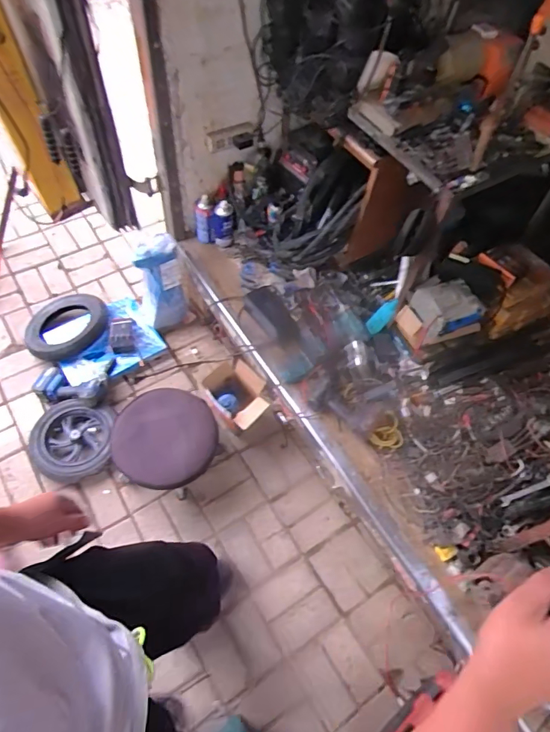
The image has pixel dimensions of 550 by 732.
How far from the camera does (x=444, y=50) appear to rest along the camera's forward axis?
42.51 inches

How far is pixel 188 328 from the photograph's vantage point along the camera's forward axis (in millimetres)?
1781

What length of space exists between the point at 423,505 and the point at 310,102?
1.103m

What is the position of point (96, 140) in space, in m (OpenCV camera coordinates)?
(-0.550, -0.694, 1.401)

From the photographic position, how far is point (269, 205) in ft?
5.118

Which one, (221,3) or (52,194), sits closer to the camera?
(221,3)

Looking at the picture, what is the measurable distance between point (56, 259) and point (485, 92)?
66.69 inches

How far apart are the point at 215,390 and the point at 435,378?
0.696 meters

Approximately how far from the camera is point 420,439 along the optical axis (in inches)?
49.87

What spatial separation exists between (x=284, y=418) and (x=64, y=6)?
46.15 inches

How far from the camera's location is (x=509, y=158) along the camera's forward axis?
1140 millimetres

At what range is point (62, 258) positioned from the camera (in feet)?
6.466

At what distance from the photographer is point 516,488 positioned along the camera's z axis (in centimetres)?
118.7

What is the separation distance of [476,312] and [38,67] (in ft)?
4.610

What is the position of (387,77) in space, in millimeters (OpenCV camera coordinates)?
(274, -703, 1119)

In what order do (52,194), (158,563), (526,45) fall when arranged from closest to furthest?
(158,563)
(526,45)
(52,194)

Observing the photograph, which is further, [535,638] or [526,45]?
[526,45]

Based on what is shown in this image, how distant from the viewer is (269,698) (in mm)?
1203

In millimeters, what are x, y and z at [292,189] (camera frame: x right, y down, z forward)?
(57, -587, 1520)

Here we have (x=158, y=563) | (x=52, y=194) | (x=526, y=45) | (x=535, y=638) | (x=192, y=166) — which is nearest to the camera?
(x=535, y=638)

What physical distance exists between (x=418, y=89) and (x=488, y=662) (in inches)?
47.36

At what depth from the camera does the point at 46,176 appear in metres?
1.533

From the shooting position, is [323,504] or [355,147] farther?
[323,504]
